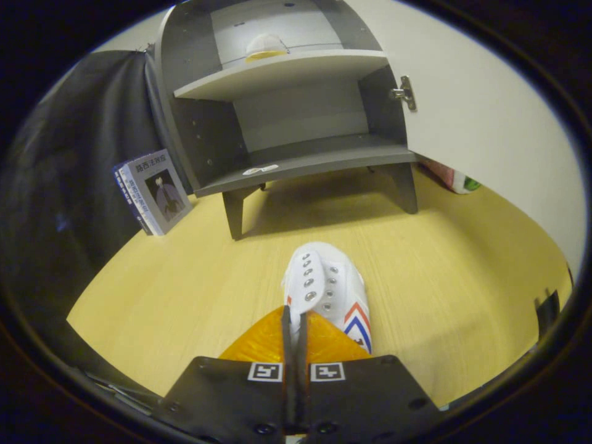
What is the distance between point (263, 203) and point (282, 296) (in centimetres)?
29.0

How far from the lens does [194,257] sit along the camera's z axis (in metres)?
0.342

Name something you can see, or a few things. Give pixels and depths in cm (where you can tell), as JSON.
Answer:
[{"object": "pale yellow wood-grain floor", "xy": [174, 290], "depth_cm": 26.8}, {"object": "metal hinge", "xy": [405, 93], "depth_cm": 18.8}, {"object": "white shoe", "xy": [328, 287]}, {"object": "grey shoe cabinet", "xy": [291, 105], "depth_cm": 44.2}, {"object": "book", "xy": [153, 191], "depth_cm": 44.6}]

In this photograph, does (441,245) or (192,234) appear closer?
(441,245)

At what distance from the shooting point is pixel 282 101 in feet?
1.429

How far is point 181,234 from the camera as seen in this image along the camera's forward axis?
45.1 centimetres

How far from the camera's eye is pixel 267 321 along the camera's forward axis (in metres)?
0.119

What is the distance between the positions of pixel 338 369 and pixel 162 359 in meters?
0.244

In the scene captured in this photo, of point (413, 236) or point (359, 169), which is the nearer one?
point (413, 236)

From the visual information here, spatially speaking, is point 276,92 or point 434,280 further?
point 276,92

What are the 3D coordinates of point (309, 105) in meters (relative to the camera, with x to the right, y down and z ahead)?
(0.035, -0.347, 0.443)

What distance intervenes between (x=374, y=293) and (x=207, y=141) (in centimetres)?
37.8

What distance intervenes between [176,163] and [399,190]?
0.820m

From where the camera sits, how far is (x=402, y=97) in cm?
19.9

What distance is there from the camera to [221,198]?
0.586 meters

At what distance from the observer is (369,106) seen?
39.9cm

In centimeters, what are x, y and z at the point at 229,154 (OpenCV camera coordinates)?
(-14.4, -17.0, 40.3)

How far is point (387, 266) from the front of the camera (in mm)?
232
